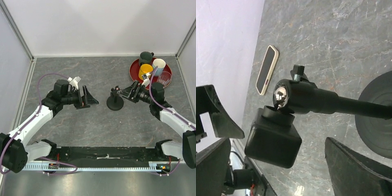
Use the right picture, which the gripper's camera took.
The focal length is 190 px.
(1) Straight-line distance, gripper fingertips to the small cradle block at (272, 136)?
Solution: 0.9 inches.
